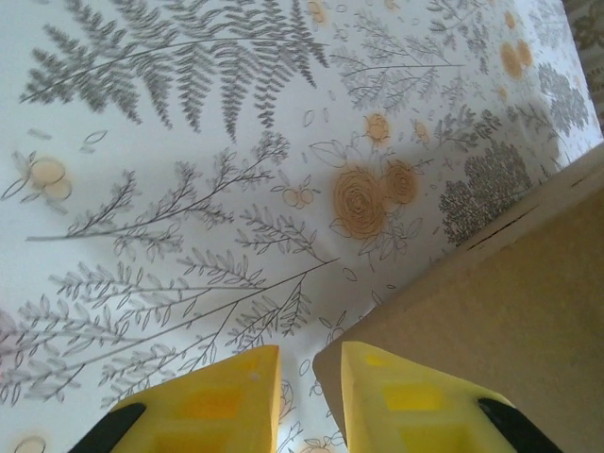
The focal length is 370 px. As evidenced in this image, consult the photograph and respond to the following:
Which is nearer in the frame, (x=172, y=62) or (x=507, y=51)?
(x=172, y=62)

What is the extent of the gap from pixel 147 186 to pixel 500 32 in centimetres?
39.1

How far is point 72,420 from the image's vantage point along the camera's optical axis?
0.412 feet

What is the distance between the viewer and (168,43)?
169 mm

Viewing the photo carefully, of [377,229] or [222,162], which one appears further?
[377,229]

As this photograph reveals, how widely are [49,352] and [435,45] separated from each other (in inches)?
12.76

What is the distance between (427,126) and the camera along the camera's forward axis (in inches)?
10.72

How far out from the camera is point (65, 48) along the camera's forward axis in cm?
14.4

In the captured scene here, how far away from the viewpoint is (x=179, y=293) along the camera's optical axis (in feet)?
0.501

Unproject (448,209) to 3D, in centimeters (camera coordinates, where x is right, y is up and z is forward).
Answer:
(10.5, 1.3, 26.9)

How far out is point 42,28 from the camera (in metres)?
0.141

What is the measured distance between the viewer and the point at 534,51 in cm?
41.5

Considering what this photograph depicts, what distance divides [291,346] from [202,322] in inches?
1.82

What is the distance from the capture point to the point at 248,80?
191 millimetres

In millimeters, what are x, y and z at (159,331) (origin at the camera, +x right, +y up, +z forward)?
(-58, -42, 146)

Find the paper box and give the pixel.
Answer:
(490,312)

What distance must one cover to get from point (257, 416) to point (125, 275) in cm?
9.9

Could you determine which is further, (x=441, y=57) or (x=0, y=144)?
(x=441, y=57)
